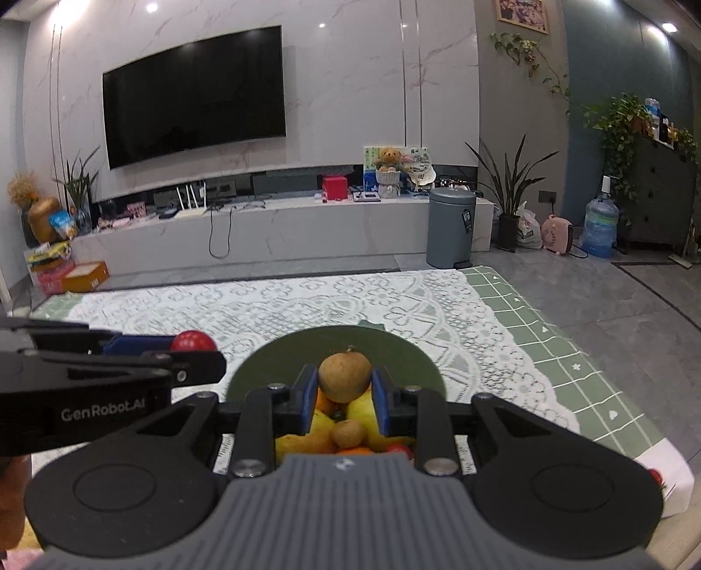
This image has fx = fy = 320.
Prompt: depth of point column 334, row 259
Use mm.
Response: 1861 mm

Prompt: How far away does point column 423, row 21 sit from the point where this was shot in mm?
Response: 1456 mm

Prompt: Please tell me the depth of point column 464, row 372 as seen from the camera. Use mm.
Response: 400 mm

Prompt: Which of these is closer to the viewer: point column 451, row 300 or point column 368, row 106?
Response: point column 451, row 300

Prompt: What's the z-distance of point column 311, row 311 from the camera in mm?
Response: 558 mm

